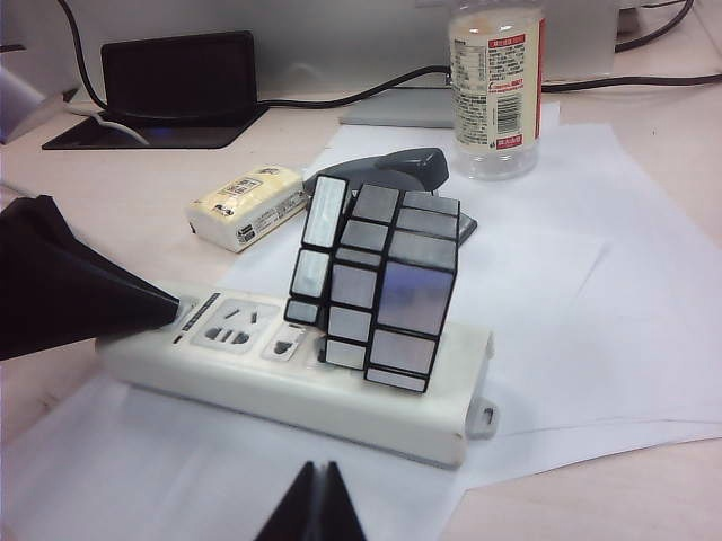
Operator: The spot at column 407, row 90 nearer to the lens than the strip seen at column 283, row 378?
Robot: No
